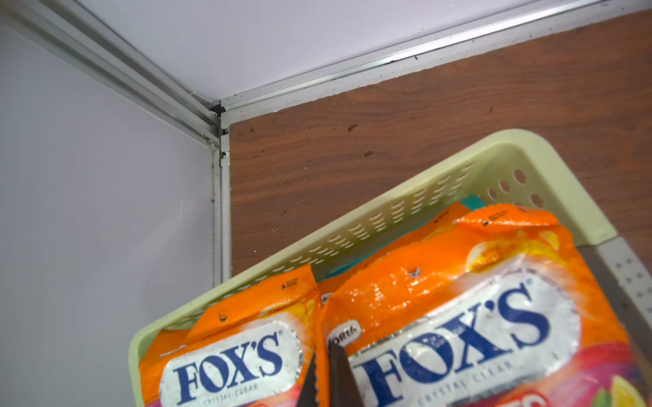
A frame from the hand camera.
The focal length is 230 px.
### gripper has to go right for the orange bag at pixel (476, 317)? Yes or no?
yes

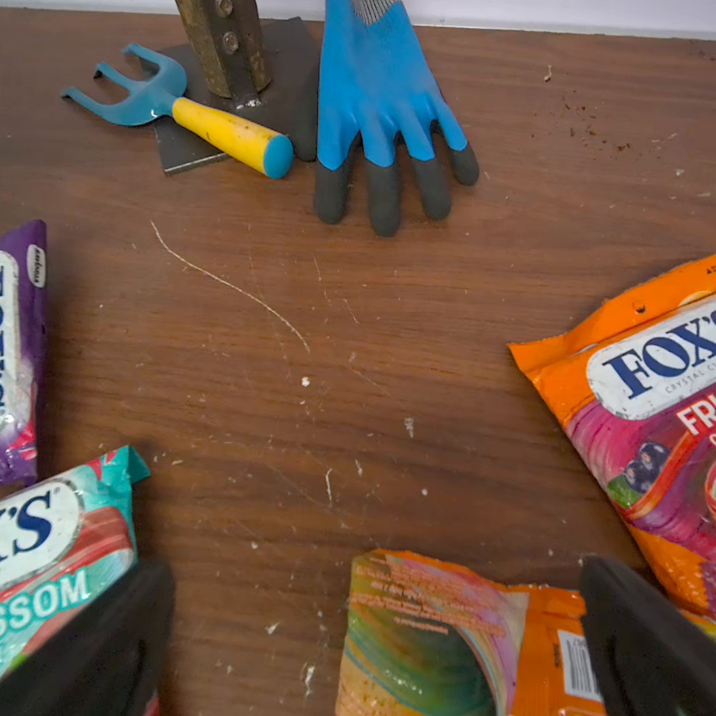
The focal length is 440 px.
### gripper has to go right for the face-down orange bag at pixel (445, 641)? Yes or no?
yes

